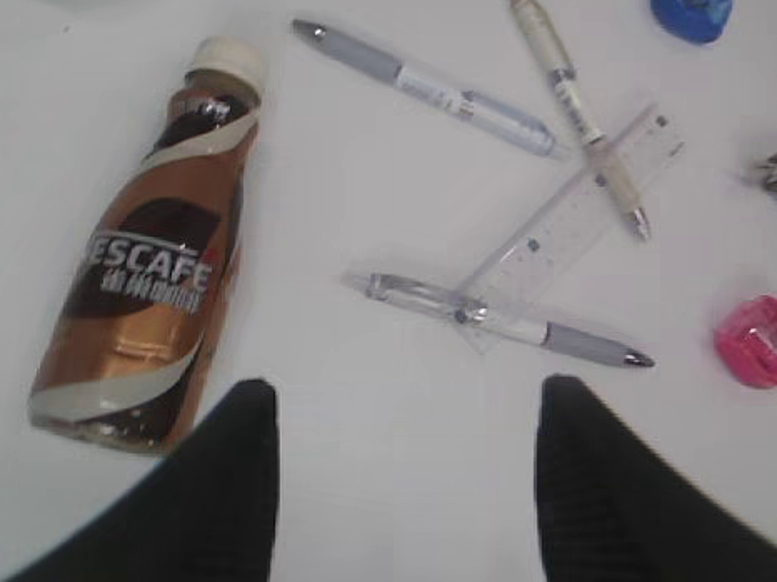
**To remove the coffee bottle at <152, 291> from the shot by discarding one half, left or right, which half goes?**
Left.

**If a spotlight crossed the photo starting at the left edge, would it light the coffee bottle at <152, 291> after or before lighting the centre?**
Before.

